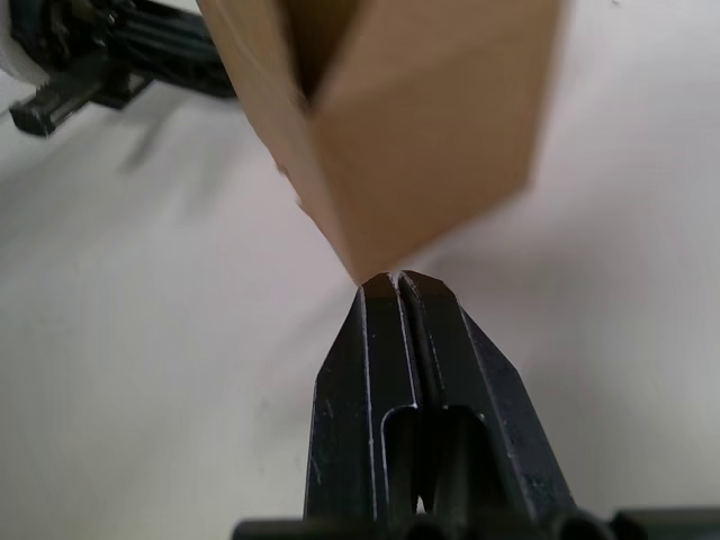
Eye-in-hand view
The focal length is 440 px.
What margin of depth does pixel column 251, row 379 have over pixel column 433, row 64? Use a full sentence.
Seen from the camera, pixel column 251, row 379 lies further off than pixel column 433, row 64 by about 4.3 centimeters.
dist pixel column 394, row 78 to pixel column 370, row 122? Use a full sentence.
The vector from pixel column 394, row 78 to pixel column 370, row 122 has a length of 0.9 centimeters.
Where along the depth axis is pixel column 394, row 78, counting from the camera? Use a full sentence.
Relative to the camera, pixel column 394, row 78 sits at a depth of 8.1 centimeters.
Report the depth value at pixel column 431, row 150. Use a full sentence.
From where the picture was taken, pixel column 431, row 150 is about 9.9 centimeters away.
